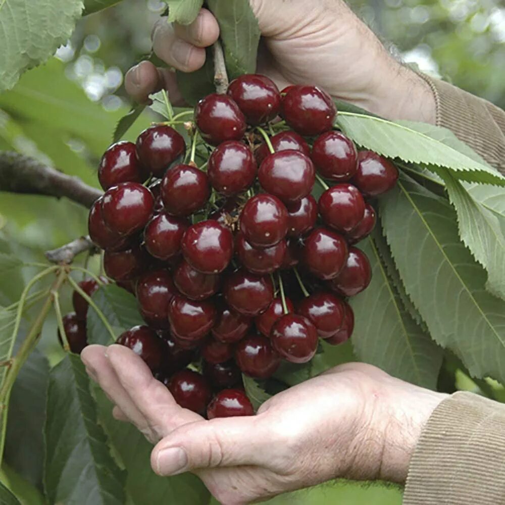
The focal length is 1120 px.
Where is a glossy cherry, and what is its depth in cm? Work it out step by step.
Position in the image: (263, 220)
Opposite edges: (262, 247), (265, 193)
Apparent span = √((265 - 262)² + (247 - 193)²) = 54 px
True span ≈ 2.4 cm
Depth = focal length × true span / apparent span = 1120 × 2.4 / 54 = 49.8 cm
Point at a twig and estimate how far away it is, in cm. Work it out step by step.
Position in the image: (219, 69)
Opposite edges: (217, 40), (222, 94)
Apparent span = √((222 - 217)² + (94 - 40)²) = 54 px
True span ≈ 2.7 cm
Depth = focal length × true span / apparent span = 1120 × 2.7 / 54 = 56.0 cm
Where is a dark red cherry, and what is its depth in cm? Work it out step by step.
Position in the image: (155, 296)
Opposite edges: (154, 270), (156, 327)
Apparent span = √((156 - 154)² + (327 - 270)²) = 57 px
True span ≈ 2.7 cm
Depth = focal length × true span / apparent span = 1120 × 2.7 / 57 = 53.1 cm
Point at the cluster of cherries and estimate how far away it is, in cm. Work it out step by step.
Position in the image: (239, 239)
Opposite edges: (173, 395), (300, 87)
Apparent span = √((300 - 173)² + (395 - 87)²) = 333 px
True span ≈ 15.6 cm
Depth = focal length × true span / apparent span = 1120 × 15.6 / 333 = 52.5 cm
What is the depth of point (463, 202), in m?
0.553
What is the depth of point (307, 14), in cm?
63.1
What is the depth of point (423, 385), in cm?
62.0
